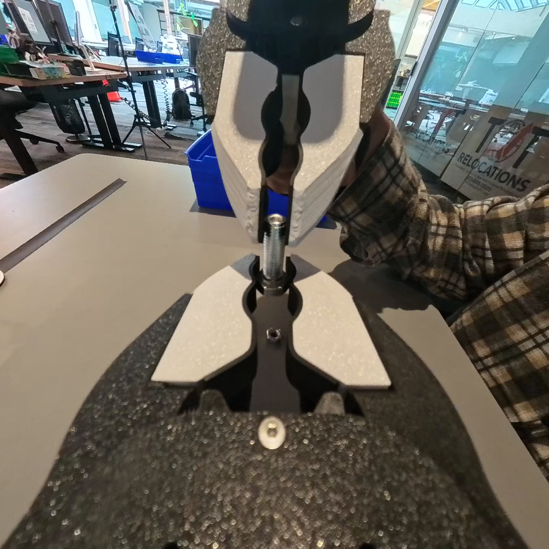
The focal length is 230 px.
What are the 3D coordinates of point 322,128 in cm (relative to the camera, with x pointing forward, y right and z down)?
(9.6, 2.0, -6.1)

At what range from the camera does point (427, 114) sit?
3.122 meters

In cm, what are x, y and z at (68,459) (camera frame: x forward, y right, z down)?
(4.8, -4.3, 3.8)

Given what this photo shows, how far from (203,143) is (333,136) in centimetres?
47.8

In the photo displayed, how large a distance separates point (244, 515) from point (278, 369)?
0.686ft

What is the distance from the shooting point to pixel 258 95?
0.102 metres

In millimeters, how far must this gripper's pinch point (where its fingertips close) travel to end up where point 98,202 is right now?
461

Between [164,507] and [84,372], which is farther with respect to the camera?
[84,372]

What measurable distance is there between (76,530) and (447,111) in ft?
13.426

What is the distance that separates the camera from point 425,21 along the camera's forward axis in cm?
341.7

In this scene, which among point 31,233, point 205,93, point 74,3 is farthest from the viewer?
point 74,3

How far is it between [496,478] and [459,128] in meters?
3.633

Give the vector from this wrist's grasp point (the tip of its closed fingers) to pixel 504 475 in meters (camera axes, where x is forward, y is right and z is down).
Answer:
(0.051, 0.195, 0.179)

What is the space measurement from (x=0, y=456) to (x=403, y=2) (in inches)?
250.30

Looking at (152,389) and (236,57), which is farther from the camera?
(236,57)

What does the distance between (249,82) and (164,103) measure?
5438mm

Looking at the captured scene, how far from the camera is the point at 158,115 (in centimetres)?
348.0

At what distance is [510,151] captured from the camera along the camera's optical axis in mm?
2042

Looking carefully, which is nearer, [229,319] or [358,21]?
[229,319]

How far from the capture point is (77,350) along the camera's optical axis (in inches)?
9.04

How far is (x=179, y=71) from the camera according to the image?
11.601 ft

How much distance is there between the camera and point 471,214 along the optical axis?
1.009 ft

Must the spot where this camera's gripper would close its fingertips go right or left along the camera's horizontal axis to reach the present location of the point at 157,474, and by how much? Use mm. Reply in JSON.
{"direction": "left", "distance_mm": 21}

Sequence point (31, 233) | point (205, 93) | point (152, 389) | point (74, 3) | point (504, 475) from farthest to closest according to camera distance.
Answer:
point (74, 3)
point (31, 233)
point (504, 475)
point (205, 93)
point (152, 389)

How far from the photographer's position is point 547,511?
18.0cm

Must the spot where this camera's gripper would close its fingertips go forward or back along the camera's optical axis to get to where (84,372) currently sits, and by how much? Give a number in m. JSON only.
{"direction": "forward", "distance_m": 0.072}

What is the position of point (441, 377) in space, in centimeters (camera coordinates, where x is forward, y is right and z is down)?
(25.5, 18.5, 11.3)
